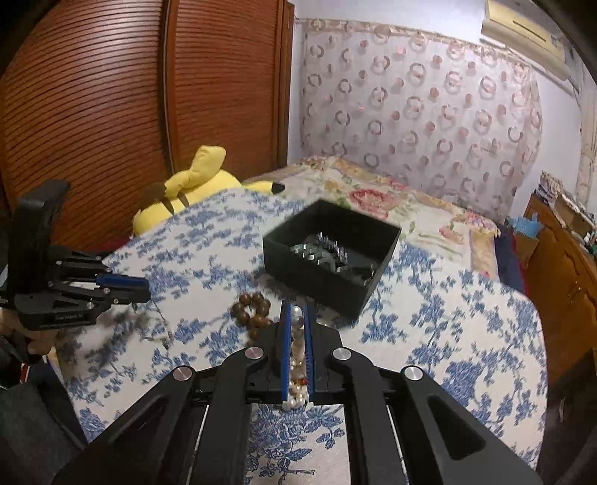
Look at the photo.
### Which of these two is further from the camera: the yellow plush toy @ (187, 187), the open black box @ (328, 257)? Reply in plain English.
The yellow plush toy is further.

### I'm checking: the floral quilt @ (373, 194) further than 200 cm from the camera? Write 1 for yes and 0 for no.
0

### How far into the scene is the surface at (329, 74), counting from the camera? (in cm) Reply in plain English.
The depth is 165.8 cm.

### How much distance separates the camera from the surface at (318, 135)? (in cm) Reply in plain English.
I'd say 208.7 cm.

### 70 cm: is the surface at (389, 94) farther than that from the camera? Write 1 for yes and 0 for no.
1

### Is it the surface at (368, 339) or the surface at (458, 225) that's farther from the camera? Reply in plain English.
The surface at (458, 225) is more distant.

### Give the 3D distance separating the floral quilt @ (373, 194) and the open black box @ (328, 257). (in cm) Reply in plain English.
Just about 100.8 cm.

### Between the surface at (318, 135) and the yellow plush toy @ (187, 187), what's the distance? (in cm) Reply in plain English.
182.2 cm

